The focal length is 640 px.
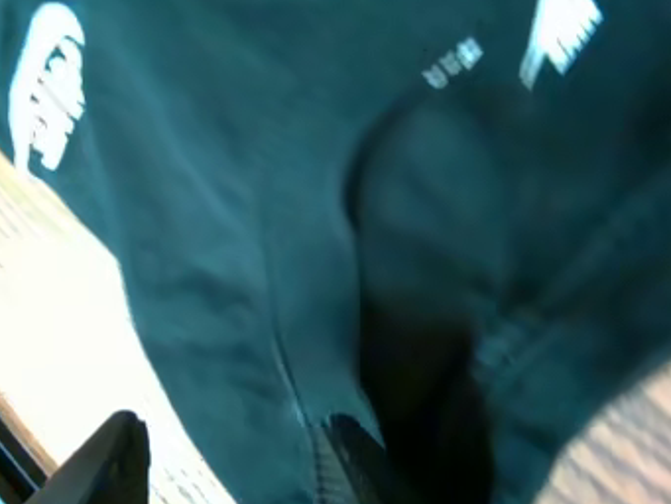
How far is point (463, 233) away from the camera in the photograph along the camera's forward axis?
0.147 metres

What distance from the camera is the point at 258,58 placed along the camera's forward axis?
153 mm

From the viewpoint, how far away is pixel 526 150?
0.139 meters

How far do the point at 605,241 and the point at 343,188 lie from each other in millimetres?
55

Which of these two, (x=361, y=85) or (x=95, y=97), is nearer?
(x=361, y=85)

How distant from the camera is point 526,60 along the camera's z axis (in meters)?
0.135

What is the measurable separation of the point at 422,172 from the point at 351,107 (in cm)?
2.2

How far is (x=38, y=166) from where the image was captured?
18.7cm

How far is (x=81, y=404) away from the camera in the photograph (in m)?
0.216

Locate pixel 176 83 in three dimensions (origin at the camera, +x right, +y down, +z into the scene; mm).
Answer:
(-41, -44, 159)

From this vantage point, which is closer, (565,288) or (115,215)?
(565,288)

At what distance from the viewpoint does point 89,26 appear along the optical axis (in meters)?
0.164

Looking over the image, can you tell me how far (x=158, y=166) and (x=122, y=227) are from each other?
0.076ft

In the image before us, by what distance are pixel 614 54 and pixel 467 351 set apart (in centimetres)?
7.0

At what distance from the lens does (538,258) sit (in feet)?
0.472

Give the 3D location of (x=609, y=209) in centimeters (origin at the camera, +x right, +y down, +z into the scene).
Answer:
(5.4, -0.9, 13.7)

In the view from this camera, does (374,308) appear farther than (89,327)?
No

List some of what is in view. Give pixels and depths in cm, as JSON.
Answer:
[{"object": "logo", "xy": [48, 85], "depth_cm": 17.6}, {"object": "shirt", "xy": [254, 117], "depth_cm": 15.6}]
